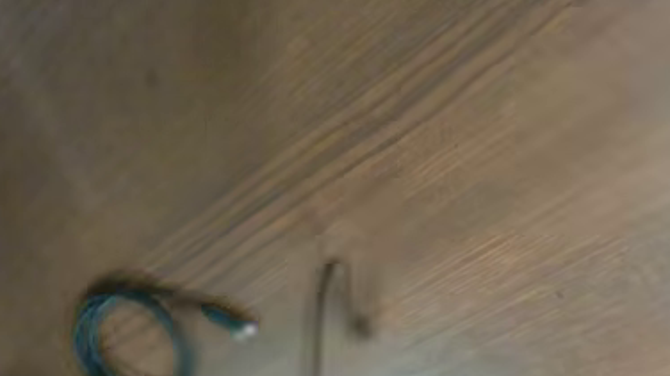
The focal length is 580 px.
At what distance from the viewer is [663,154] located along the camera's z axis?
24.4 centimetres

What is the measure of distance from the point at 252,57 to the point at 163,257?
0.462 feet

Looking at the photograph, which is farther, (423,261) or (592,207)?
(423,261)

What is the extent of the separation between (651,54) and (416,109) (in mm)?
106

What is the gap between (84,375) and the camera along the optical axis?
0.426 m

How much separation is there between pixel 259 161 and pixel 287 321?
0.099m

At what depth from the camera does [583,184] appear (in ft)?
0.854

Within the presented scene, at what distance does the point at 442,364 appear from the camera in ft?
1.041

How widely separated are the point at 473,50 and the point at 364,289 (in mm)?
141

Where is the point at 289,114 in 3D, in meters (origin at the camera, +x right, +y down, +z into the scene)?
(-0.022, -0.037, 0.305)

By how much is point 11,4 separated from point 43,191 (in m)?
0.112

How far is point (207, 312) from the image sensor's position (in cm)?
36.5

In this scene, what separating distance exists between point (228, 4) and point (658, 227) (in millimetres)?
234

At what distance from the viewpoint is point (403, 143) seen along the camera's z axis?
28.7cm

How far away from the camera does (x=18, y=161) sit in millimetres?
384

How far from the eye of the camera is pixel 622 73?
0.241 metres

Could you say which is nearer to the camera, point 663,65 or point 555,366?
point 663,65

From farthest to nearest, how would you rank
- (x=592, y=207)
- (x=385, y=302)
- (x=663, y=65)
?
(x=385, y=302)
(x=592, y=207)
(x=663, y=65)

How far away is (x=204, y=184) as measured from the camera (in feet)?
1.109

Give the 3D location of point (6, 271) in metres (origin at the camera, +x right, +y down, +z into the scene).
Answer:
(-0.225, 0.058, 0.421)

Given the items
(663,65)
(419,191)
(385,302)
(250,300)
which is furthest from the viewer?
(250,300)

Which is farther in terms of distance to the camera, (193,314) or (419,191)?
(193,314)

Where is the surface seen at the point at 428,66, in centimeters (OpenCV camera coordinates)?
(4.5, -5.7, 27.1)
